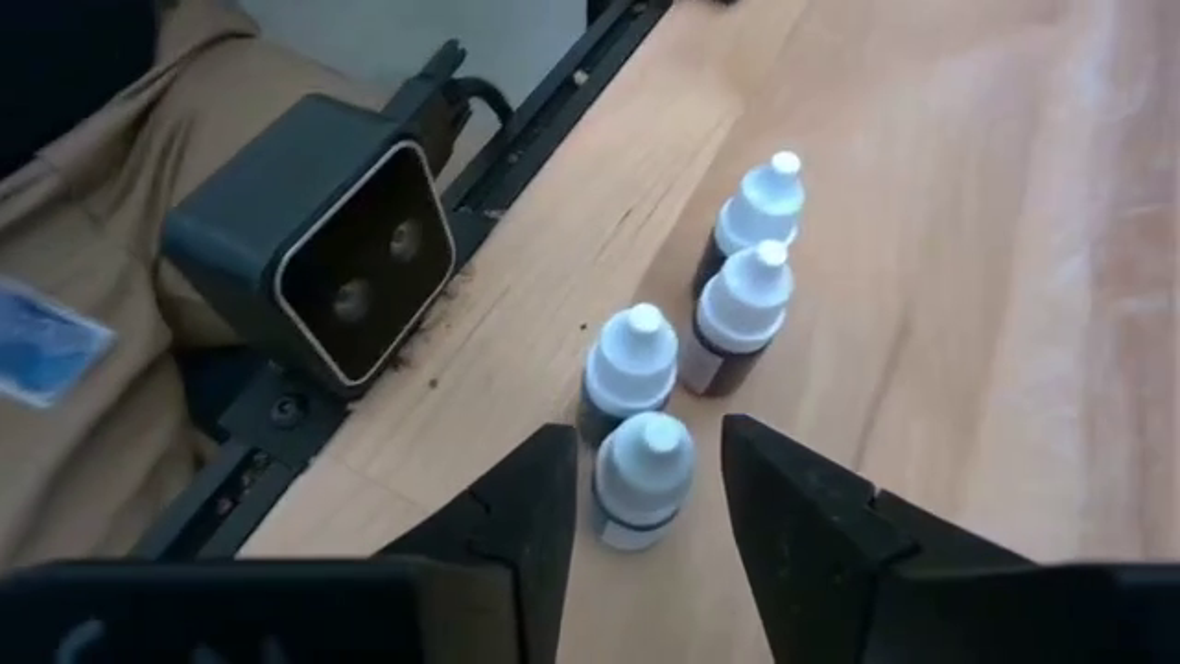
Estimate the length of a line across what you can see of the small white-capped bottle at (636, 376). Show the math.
Physical size ≈ 1.7 cm
Endpoints: (586, 369), (673, 382)
Size in the image = √((673 - 586)² + (382 - 369)²) = 88 px
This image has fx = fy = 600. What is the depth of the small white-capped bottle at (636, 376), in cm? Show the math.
Distance = focal length · physical size / size in the image = 600 · 1.7 / 88 = 11.6 cm
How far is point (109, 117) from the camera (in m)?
0.407
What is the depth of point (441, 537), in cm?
6.3
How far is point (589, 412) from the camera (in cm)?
12.3
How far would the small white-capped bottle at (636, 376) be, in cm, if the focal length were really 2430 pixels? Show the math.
Distance = focal length · physical size / size in the image = 2430 · 1.7 / 88 = 46.9 cm
